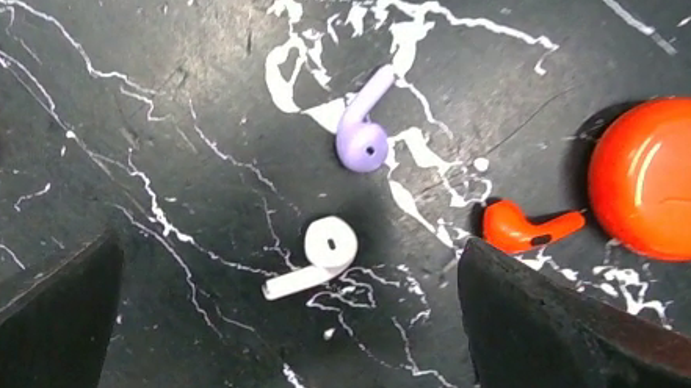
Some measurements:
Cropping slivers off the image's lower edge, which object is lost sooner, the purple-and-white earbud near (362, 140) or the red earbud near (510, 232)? the red earbud
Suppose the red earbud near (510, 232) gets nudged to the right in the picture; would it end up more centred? no
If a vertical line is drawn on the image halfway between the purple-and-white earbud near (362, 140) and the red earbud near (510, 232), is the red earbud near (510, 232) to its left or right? right
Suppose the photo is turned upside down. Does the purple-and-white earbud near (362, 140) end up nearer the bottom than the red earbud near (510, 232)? yes
